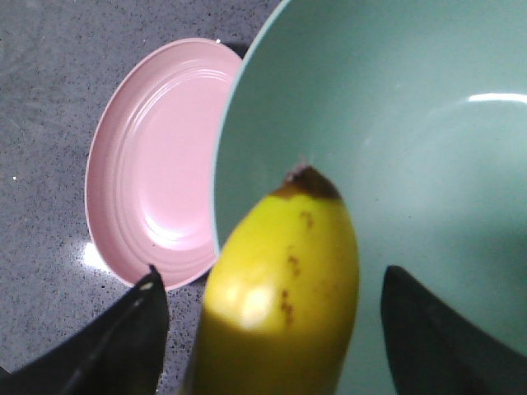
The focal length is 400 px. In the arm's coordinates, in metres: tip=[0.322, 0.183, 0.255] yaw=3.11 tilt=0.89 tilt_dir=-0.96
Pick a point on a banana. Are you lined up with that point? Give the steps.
Banana: at (275, 327)
Going straight down, the gripper lands at: (269, 298)
Error right in the picture ~ 0.015 m
Error up in the picture ~ -0.008 m
Picture right, in the arm's axes = (cos(yaw), sin(yaw)) = (cos(3.11), sin(3.11)) = (-1.000, 0.032)
Picture up, in the arm's axes = (-sin(yaw), cos(yaw)) = (-0.032, -1.000)
Move = error right * picture right + error up * picture up = 0.015 * (-1.000, 0.032) + (-0.008) * (-0.032, -1.000) = (-0.015, 0.008) m
Goal = tip + move = (0.322, 0.183) + (-0.015, 0.008) = (0.307, 0.191) m
Length of the move = sqrt((-0.015)**2 + 0.008**2) = 0.017 m
Lined up (within 0.02 m)? 0.017 < 0.02, so yes
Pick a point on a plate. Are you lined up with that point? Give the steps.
Plate: at (149, 172)
Going straight down, the gripper lands at: (269, 298)
Error right in the picture ~ -0.212 m
Error up in the picture ~ 0.123 m
Picture right, in the arm's axes = (cos(yaw), sin(yaw)) = (cos(3.11), sin(3.11)) = (-1.000, 0.032)
Picture up, in the arm's axes = (-sin(yaw), cos(yaw)) = (-0.032, -1.000)
Move = error right * picture right + error up * picture up = -0.212 * (-1.000, 0.032) + 0.123 * (-0.032, -1.000) = (0.208, -0.130) m
Goal = tip + move = (0.322, 0.183) + (0.208, -0.130) = (0.530, 0.053) m
Length of the move = sqrt(0.208**2 + (-0.130)**2) = 0.245 m
Lined up (within 0.02 m)? 0.245 >= 0.02, so no
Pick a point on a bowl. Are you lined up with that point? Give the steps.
Bowl: at (399, 96)
Going straight down, the gripper lands at: (269, 298)
Error right in the picture ~ 0.017 m
Error up in the picture ~ 0.107 m
Picture right, in the arm's axes = (cos(yaw), sin(yaw)) = (cos(3.11), sin(3.11)) = (-1.000, 0.032)
Picture up, in the arm's axes = (-sin(yaw), cos(yaw)) = (-0.032, -1.000)
Move = error right * picture right + error up * picture up = 0.017 * (-1.000, 0.032) + 0.107 * (-0.032, -1.000) = (-0.020, -0.106) m
Goal = tip + move = (0.322, 0.183) + (-0.020, -0.106) = (0.302, 0.077) m
Length of the move = sqrt((-0.020)**2 + (-0.106)**2) = 0.108 m
Lined up (within 0.02 m)? 0.108 >= 0.02, so no
